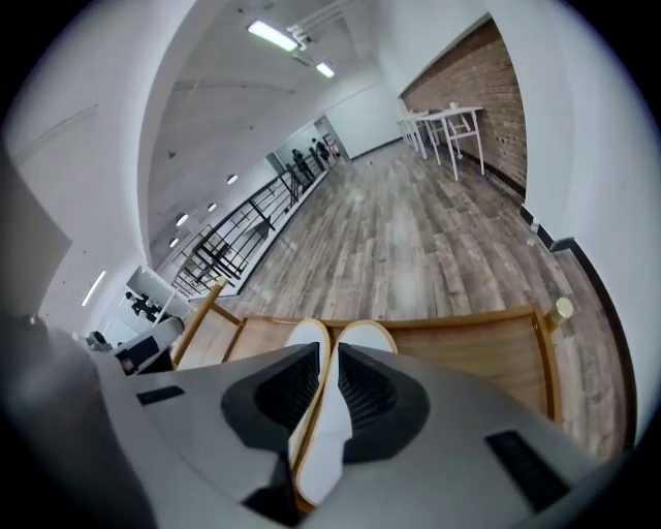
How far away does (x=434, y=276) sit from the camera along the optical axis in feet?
2.952

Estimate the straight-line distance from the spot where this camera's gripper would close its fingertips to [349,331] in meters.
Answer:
0.155

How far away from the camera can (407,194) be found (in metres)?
1.701

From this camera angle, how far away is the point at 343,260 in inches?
59.19

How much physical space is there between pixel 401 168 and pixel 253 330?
3145mm

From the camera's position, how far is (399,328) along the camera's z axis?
206 mm

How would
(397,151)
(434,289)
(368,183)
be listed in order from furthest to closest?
(397,151) → (368,183) → (434,289)

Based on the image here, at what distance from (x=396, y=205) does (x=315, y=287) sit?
51.92 inches

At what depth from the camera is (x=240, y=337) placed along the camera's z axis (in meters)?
0.399

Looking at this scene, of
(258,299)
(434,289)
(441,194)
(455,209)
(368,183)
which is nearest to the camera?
(434,289)

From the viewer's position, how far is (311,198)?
4.034m

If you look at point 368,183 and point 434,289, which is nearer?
point 434,289

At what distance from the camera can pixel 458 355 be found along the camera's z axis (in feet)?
0.475

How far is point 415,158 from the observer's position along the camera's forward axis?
2.404 meters

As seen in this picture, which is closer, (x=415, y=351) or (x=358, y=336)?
(x=415, y=351)

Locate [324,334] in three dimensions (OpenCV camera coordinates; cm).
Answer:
(-0.7, 11.2, 25.7)

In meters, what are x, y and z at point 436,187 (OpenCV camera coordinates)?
(1.246, -0.946, 1.491)

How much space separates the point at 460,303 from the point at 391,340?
2.695ft

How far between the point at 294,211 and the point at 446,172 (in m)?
3.369

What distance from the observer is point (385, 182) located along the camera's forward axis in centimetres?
229.1

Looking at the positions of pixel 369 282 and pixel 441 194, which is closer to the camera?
pixel 369 282

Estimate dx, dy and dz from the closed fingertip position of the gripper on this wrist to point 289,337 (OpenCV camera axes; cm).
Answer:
(-7.0, 8.1, 18.0)

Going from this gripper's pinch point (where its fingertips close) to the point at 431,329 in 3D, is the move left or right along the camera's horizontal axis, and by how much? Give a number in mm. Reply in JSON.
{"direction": "right", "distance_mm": 146}

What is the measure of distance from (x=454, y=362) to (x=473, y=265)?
0.997 metres

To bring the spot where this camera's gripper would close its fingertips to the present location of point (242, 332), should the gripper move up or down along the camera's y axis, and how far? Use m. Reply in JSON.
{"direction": "down", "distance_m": 0.135}

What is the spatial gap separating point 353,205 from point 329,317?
180.6 cm

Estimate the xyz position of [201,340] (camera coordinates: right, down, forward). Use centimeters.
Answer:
(-212.7, 119.9, 205.4)
